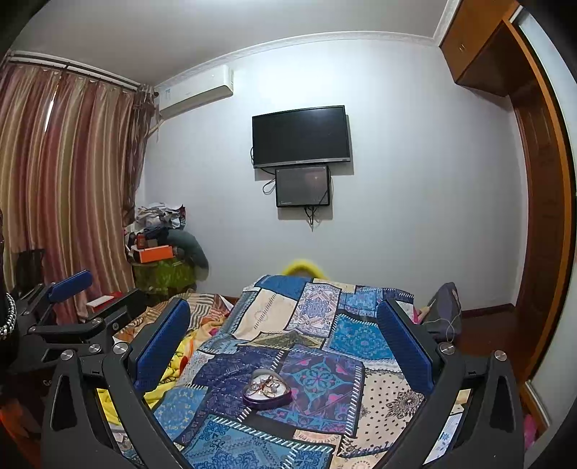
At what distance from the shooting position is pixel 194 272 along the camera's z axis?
6.505ft

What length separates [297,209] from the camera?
1.69m

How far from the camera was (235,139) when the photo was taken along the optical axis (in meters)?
1.75

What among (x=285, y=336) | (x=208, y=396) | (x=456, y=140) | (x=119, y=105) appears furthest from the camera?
(x=119, y=105)

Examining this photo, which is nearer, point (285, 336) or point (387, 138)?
point (285, 336)

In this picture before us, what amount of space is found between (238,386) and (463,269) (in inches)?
72.21

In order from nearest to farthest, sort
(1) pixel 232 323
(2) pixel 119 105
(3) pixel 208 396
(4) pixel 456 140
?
1. (3) pixel 208 396
2. (1) pixel 232 323
3. (4) pixel 456 140
4. (2) pixel 119 105

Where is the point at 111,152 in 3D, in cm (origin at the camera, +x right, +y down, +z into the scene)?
(-164.0, -83.6, 156.5)

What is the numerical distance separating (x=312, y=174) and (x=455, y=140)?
1.23m

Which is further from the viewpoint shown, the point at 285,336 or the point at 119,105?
the point at 119,105

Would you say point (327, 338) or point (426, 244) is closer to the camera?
point (327, 338)

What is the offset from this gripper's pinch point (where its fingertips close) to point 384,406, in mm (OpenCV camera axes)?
(215, 314, 200)

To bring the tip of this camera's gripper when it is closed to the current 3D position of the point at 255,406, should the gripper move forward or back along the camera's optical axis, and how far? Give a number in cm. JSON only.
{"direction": "forward", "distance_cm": 22.7}

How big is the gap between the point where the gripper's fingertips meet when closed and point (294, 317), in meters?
0.77

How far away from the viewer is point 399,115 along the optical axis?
1.34m

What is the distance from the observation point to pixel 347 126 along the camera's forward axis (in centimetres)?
142.1

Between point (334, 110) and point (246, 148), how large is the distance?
77.5 centimetres

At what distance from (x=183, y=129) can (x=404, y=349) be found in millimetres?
2377

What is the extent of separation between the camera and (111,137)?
1537mm

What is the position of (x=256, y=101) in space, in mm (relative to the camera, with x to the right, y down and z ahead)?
(-214, -1170, 1645)

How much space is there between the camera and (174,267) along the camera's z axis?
1708 mm

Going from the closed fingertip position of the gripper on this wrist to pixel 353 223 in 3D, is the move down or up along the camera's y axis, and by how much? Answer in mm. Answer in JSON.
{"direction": "up", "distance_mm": 148}

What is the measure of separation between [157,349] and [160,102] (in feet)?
8.48

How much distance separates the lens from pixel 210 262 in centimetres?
197.6

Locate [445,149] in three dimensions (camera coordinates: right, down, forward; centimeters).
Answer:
(126.1, -68.9, 127.1)

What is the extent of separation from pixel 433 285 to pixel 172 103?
2906 mm

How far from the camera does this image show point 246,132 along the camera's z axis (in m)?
1.71
